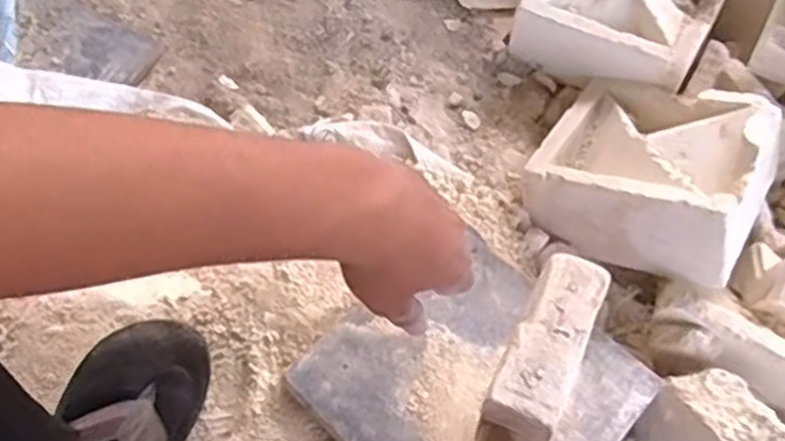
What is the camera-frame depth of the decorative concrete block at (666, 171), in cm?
82.3
